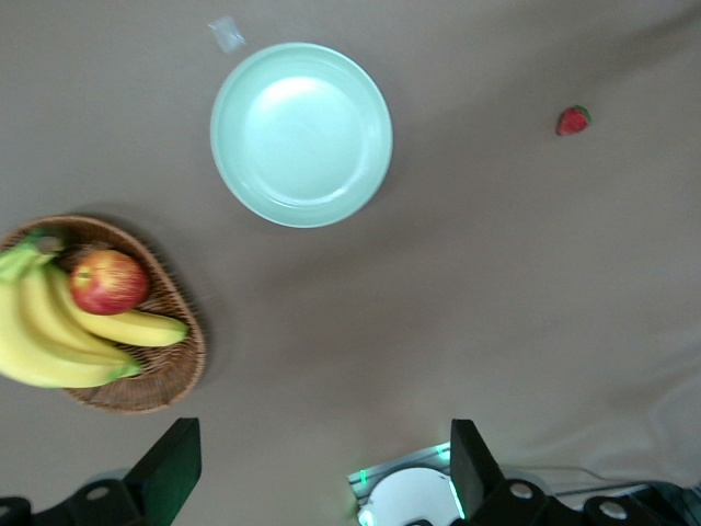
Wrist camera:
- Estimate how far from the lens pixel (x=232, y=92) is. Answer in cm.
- 45.2 cm
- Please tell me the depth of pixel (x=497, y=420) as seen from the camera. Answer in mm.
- 669 mm
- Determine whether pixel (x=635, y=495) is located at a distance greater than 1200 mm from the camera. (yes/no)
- no
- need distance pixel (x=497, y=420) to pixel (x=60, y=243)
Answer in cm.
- 64.1 cm
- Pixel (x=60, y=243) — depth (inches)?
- 17.5 in
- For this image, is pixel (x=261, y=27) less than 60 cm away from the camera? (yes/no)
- yes
